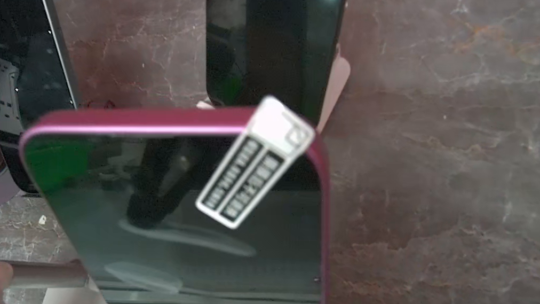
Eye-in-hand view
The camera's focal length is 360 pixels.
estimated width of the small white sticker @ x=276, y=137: 1.1 cm
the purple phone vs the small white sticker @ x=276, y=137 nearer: The small white sticker
